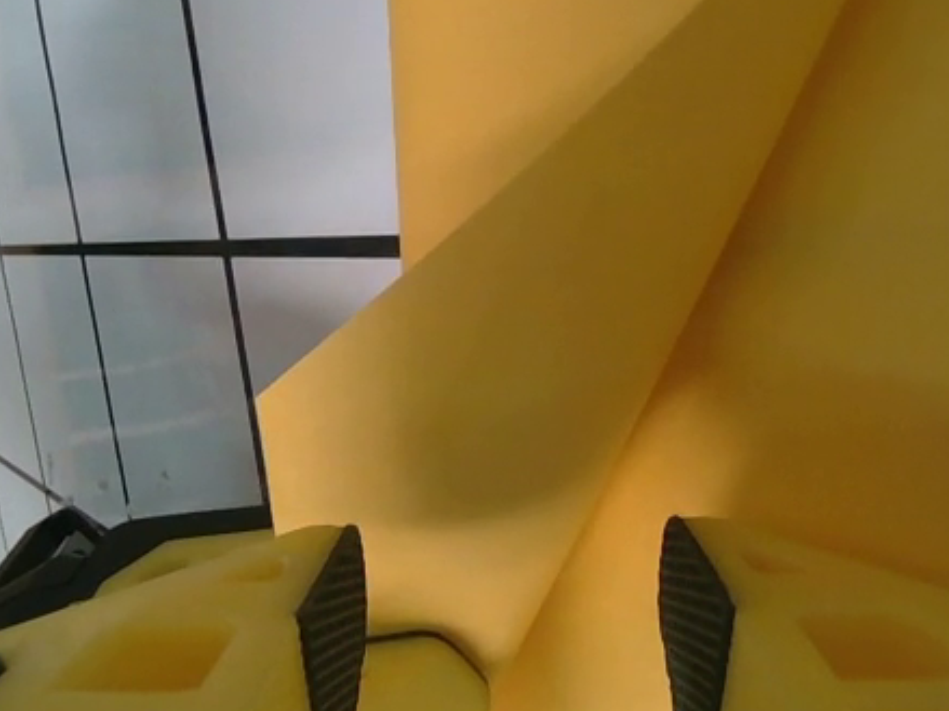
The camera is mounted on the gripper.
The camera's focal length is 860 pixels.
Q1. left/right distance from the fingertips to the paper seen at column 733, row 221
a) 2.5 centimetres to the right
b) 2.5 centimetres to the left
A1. a

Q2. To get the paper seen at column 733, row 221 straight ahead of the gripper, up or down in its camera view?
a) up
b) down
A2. a

